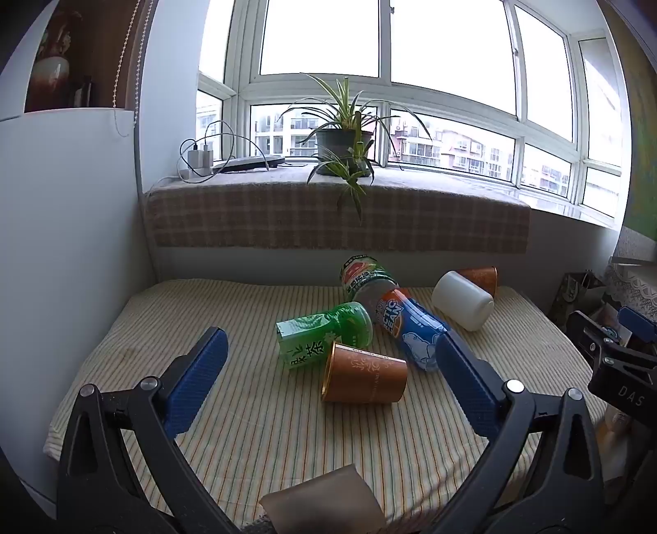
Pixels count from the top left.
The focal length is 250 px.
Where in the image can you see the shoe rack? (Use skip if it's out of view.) skip
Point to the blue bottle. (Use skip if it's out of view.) [411, 329]
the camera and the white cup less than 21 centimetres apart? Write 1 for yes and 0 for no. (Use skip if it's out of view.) 0
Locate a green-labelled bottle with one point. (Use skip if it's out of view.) [366, 275]
